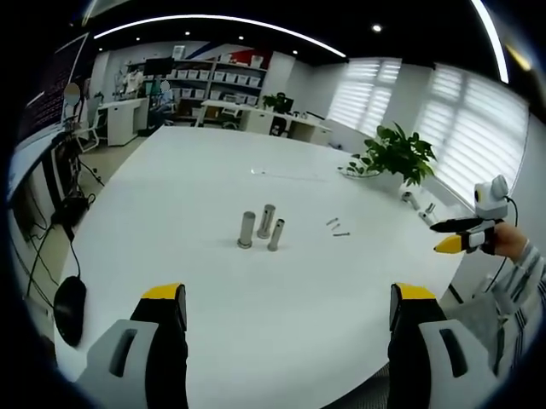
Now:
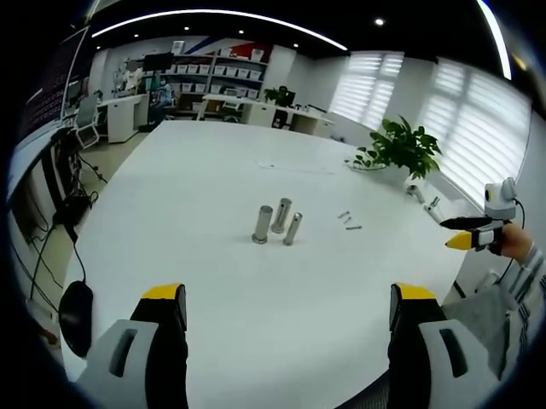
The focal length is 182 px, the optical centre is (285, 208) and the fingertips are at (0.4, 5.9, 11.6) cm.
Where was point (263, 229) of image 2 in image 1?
[247, 234]
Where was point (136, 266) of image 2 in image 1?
[131, 267]
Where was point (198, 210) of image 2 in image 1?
[188, 215]
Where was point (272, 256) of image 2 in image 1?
[258, 260]
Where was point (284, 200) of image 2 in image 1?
[268, 206]
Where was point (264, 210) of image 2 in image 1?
[247, 216]
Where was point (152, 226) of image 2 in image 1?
[146, 229]
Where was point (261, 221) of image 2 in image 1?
[245, 226]
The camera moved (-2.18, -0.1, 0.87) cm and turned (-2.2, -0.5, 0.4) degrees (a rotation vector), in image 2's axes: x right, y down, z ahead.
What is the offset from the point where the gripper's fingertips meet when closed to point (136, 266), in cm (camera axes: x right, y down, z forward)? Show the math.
In image 1: (131, 267)
Lens distortion: too large to triangulate
Depth by eye ~ 18.4 cm
Right of the camera ~ -21.4 cm
Down from the camera ~ 8.3 cm
From the fingertips = (right, down, depth) - fingertips = (-21.4, 8.3, 18.4) - (0.4, 5.9, 11.6) = (-21.8, 2.4, 6.8) cm
Is that point where the fingertips would close? no
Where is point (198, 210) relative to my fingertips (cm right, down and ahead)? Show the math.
In image 1: (188, 215)
Lens distortion: small
Corrected for the turn = (188, 215) rotated by (2.2, 0.5, -0.4) degrees = (190, 209)
Parallax in x = 190 - 198 = -8 px, too small to triangulate
Depth by eye ~ 31.6 cm
Right of the camera ~ -16.5 cm
Down from the camera ~ 0.5 cm
From the fingertips = (right, down, depth) - fingertips = (-16.5, 0.5, 31.6) - (0.4, 5.9, 11.6) = (-16.9, -5.4, 20.0) cm
Is that point where the fingertips would close? no
